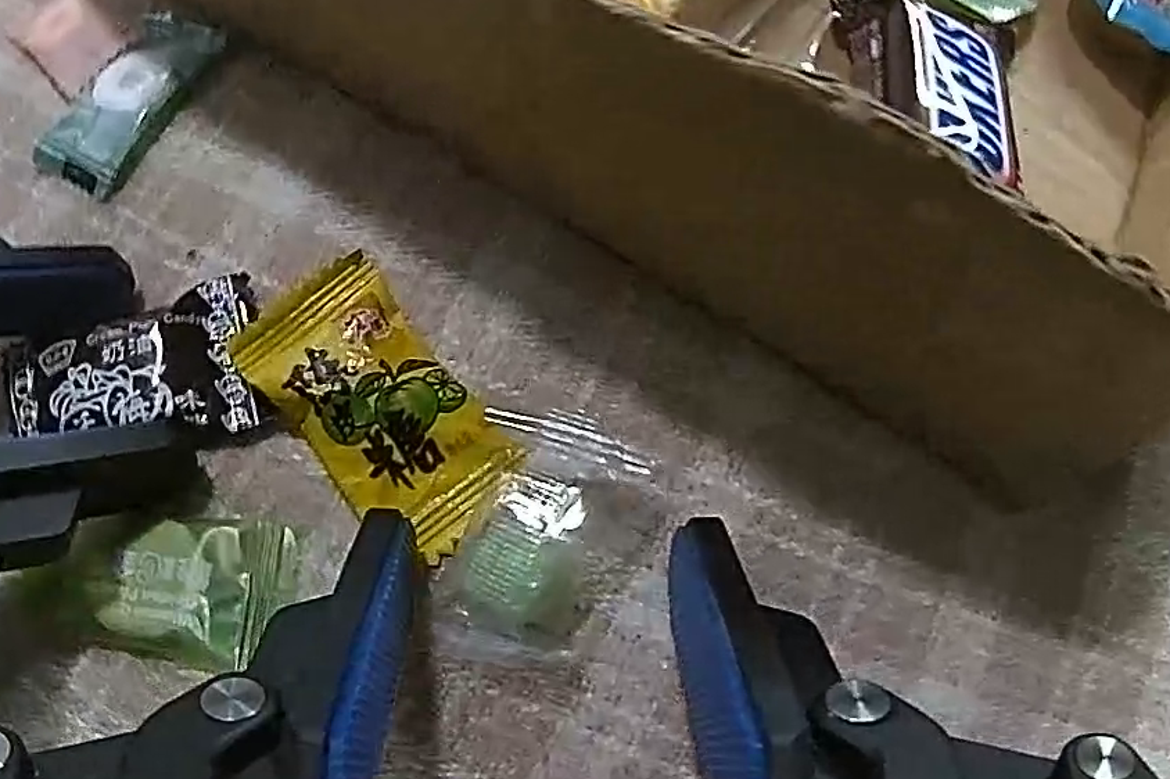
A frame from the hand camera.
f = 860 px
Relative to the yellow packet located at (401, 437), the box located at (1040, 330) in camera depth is closer.
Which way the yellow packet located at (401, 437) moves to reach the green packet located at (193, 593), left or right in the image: left.
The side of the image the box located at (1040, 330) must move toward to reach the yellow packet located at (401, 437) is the left.
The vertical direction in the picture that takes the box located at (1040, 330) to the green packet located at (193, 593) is down.
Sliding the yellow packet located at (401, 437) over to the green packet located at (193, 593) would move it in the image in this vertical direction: down.
